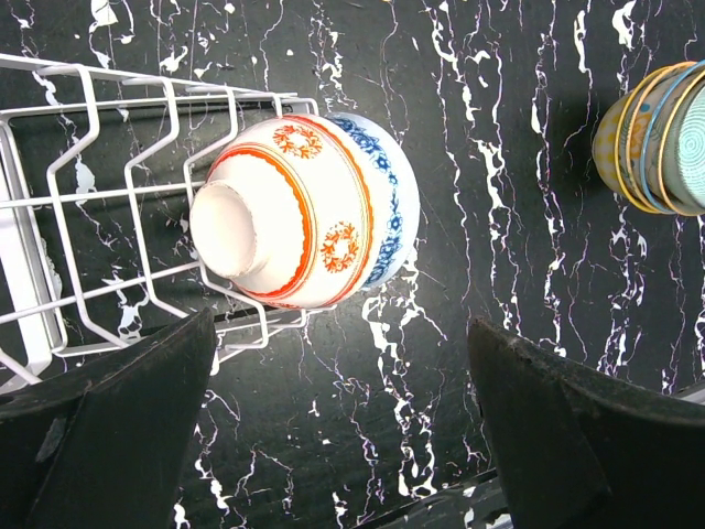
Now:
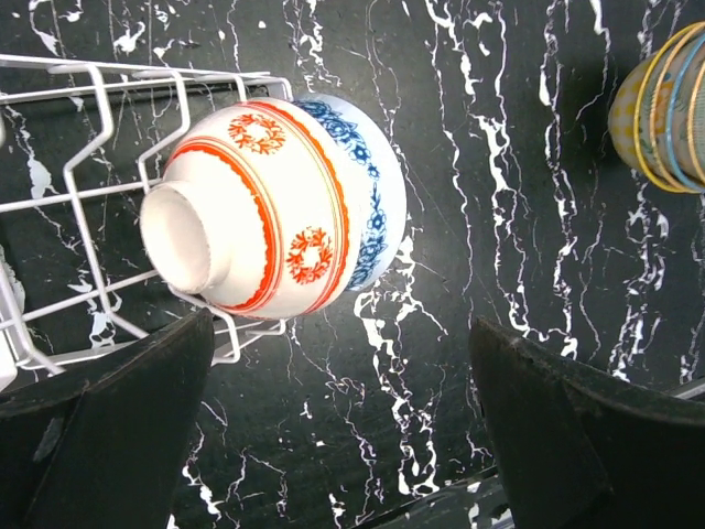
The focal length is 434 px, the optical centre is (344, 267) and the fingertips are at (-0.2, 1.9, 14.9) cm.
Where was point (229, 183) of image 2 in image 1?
[274, 181]
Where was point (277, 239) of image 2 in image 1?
[313, 231]
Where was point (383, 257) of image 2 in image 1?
[397, 257]
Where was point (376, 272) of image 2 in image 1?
[389, 272]
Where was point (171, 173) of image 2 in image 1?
[219, 173]
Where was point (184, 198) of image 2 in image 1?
[236, 193]
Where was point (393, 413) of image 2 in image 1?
[395, 414]
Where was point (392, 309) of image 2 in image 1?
[397, 313]
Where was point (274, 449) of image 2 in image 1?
[283, 445]
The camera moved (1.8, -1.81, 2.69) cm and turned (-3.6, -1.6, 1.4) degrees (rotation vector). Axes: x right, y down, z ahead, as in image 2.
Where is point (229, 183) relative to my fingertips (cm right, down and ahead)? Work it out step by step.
In image 1: (274, 181)
Lens distortion: small
Corrected for the turn = (274, 181) rotated by (3.6, 1.6, -1.4) degrees = (283, 154)
Disparity in x = 283 − 229 = 54 px
Pixels from centre = 283 − 344 = -61 px
Depth = (focal length × move right − pixels from centre × move ahead) / disparity = (434 × 1.8 − (-61) × 2.69) / 54 = (781.2 − (-164.09)) / 54 = 945.29 / 54 = 17.5 cm
Right of the camera = (x − centre x) × depth / focal length = (229 − 344) × 17.5 / 434 = -4.6 cm
Down from the camera = (y − centre y) × depth / focal length = (183 − 267) × 17.5 / 434 = -3.4 cm
Offset = (right, down, depth) − fingertips = (-4.6, -3.4, 17.5) − (-0.2, 1.9, 14.9) = (-4.4, -5.3, 2.6) cm
Between the fingers? no
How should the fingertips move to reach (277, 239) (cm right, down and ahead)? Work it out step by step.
In image 1: (313, 231)
Lens distortion: small
Corrected for the turn = (313, 231) rotated by (3.6, 1.6, -1.4) degrees = (324, 204)
Disparity in x = 324 − 277 = 47 px
Pixels from centre = 324 − 344 = -20 px
Depth = (focal length × move right − pixels from centre × move ahead) / disparity = (434 × 1.8 − (-20) × 2.69) / 47 = (781.2 − (-53.8)) / 47 = 835 / 47 = 17.8 cm
Right of the camera = (x − centre x) × depth / focal length = (277 − 344) × 17.8 / 434 = -2.7 cm
Down from the camera = (y − centre y) × depth / focal length = (239 − 267) × 17.8 / 434 = -1.1 cm
Offset = (right, down, depth) − fingertips = (-2.7, -1.1, 17.8) − (-0.2, 1.9, 14.9) = (-2.5, -3.0, 2.9) cm
Between the fingers? no
